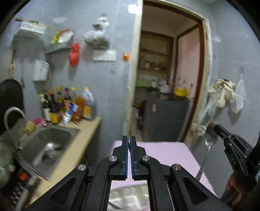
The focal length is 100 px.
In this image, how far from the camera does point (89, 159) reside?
3.346ft

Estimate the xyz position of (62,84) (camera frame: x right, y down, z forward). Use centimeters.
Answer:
(-58.4, -25.0, 72.0)

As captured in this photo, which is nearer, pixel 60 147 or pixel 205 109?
pixel 60 147

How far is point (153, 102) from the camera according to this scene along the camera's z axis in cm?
132.9

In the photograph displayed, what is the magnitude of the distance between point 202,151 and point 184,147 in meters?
0.544

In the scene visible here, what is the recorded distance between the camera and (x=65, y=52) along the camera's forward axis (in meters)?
0.616

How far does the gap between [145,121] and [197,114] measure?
93.4 cm

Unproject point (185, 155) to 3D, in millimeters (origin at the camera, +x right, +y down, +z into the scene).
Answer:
(336, 253, 483)

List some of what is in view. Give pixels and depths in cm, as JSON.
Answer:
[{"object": "pink table", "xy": [171, 154], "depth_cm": 49.3}, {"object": "silver spoon", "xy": [210, 138], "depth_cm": 16.8}]

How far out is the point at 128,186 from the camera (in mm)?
218

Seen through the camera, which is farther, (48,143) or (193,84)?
(193,84)

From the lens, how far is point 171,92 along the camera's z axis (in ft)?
4.759

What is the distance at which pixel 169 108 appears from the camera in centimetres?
121.2

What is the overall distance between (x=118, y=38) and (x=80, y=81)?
461mm

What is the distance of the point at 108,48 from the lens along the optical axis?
627 mm

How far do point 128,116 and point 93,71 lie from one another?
47.4 centimetres

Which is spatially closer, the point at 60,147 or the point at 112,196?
the point at 112,196

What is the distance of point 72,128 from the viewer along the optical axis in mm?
611
